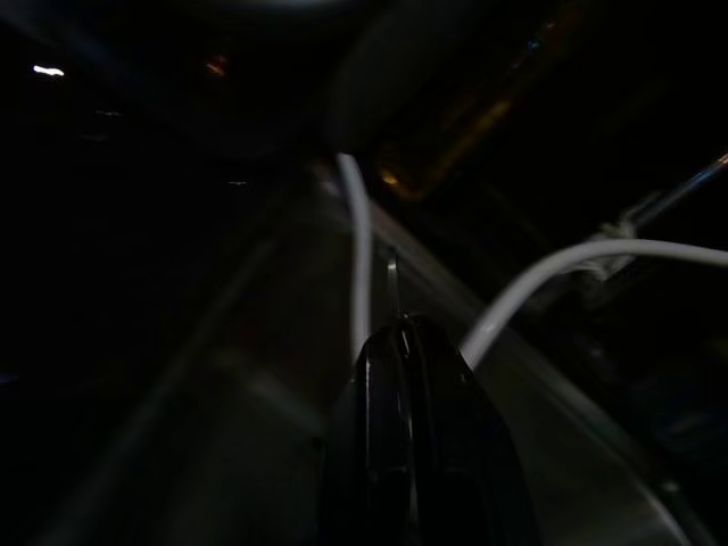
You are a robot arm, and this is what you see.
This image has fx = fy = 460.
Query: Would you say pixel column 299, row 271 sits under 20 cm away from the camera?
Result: nope
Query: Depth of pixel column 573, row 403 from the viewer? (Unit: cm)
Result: around 44.6 cm
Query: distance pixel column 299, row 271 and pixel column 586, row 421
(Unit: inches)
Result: around 12.5 in
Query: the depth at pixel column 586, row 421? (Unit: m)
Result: around 0.450 m
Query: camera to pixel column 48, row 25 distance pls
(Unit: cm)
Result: around 21.0 cm
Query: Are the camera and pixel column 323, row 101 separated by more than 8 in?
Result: yep
